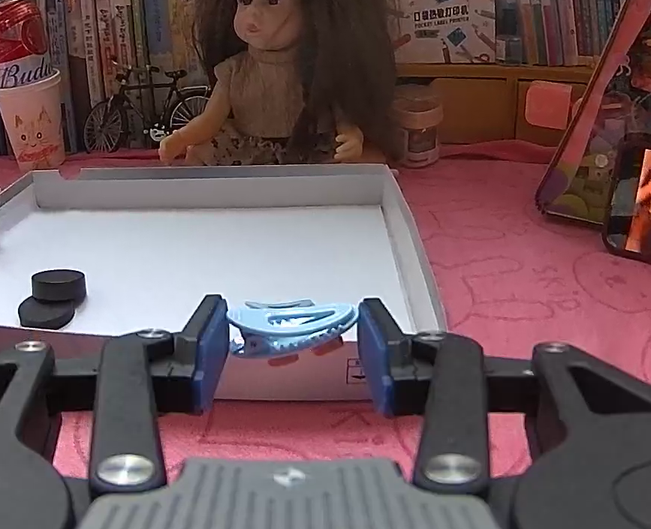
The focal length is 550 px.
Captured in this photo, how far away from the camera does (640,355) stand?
26.5cm

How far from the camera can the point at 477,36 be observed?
529 mm

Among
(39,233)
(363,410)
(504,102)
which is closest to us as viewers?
(363,410)

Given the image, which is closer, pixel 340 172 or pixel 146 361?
pixel 146 361

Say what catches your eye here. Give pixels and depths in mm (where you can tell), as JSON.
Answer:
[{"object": "light blue hair clip", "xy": [290, 325]}, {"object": "white shallow box", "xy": [406, 236], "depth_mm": 338}]

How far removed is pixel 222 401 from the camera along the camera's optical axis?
0.817 ft

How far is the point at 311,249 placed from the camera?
0.379 meters

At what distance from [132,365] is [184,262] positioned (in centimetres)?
28.6

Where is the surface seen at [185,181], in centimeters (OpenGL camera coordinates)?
(-11.2, 6.5, -43.3)

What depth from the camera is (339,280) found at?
0.346 m

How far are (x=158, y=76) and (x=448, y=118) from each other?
320 millimetres

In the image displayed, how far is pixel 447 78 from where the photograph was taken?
539 millimetres

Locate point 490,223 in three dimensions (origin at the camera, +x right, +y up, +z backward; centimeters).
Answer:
(12.7, 2.9, -41.7)

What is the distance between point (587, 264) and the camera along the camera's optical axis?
353 millimetres

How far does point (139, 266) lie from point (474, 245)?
22.9 centimetres

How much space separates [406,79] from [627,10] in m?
0.264

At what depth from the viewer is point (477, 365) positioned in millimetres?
87

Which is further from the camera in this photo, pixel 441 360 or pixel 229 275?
pixel 229 275
